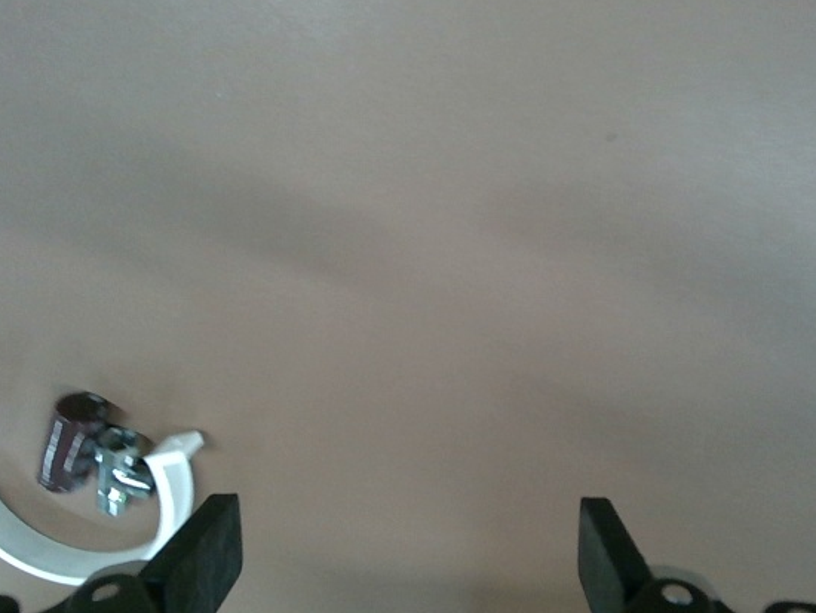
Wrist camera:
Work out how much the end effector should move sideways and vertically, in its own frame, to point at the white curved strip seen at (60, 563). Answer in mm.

left: 262 millimetres; down: 137 millimetres

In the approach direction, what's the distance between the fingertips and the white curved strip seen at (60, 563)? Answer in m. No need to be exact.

about 0.23 metres

